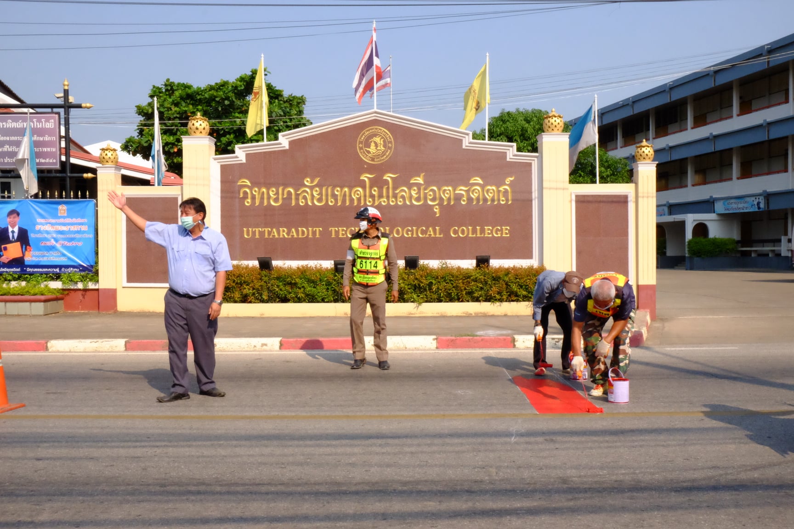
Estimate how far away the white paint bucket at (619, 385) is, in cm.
666.0
